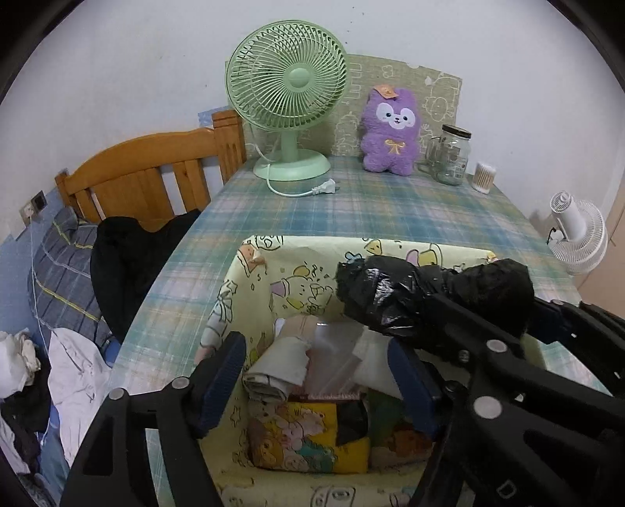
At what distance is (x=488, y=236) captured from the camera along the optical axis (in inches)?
13.22

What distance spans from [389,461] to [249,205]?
0.390 m

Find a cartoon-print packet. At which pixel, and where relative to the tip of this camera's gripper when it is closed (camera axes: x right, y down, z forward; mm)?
[307, 432], offset (-4, 54, -18)

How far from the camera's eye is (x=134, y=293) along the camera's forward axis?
0.519 m

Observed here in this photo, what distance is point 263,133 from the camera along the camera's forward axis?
53.1 cm

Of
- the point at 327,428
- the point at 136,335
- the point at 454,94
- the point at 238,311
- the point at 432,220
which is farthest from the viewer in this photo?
the point at 454,94

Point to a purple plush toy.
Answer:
(390, 129)

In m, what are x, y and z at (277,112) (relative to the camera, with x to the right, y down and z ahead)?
(-0.062, -0.260, 0.322)

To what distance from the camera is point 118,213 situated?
67.3 cm

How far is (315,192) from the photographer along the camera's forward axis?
40.0 cm

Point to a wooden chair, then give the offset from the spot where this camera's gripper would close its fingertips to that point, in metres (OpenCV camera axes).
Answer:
[148, 175], offset (-0.524, -0.341, 0.447)

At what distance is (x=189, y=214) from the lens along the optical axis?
69.0 cm

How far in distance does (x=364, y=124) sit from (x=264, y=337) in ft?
1.648

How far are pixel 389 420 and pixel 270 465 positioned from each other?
76 millimetres

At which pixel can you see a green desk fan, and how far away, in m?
(287, 97), 0.304 m

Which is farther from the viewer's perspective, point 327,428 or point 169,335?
point 169,335

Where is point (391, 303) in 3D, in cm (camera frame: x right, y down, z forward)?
(3.4, 1.4, 10.5)

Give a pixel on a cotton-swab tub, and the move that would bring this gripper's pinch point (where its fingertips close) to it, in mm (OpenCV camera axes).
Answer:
[484, 178], offset (413, -266, 314)

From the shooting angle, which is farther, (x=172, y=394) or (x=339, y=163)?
(x=339, y=163)

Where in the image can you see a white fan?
(577, 233)

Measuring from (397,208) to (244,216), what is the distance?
25.2 cm

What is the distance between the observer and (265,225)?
13.38 inches

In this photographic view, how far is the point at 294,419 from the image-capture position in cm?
11.8
